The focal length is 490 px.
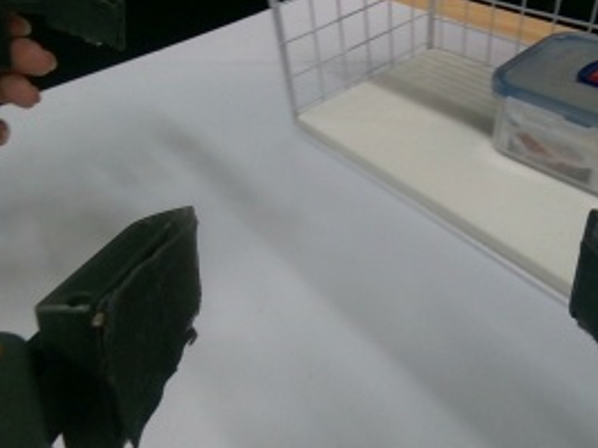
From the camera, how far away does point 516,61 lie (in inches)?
11.33

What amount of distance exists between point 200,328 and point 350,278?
0.084m

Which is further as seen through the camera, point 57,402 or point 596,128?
point 596,128

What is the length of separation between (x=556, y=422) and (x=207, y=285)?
7.33 inches

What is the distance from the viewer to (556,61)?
0.917ft

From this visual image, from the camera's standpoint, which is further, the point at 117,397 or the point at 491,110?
the point at 491,110

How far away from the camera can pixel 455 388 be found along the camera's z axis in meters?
0.213

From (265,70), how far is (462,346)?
0.335m

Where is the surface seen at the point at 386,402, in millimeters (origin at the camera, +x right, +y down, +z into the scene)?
(39, 79, 214)

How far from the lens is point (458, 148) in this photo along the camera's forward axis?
1.032 ft

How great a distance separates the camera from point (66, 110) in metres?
0.461

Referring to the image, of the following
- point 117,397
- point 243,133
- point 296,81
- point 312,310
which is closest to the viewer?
point 117,397

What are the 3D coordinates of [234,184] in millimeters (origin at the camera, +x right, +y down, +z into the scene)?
(-44, -28, 345)

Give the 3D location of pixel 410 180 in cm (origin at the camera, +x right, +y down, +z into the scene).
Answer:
(7.0, -2.7, 29.9)

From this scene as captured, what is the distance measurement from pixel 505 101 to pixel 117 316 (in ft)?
0.862

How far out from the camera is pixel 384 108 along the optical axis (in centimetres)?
36.3

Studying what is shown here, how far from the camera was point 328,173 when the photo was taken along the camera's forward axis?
0.339 metres

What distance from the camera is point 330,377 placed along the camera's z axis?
22.7 cm

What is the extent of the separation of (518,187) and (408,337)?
118mm

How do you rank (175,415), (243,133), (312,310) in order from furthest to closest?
(243,133) → (312,310) → (175,415)

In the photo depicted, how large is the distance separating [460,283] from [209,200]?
17.4 cm

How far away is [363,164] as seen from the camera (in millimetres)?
325

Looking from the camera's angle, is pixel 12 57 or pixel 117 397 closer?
pixel 117 397
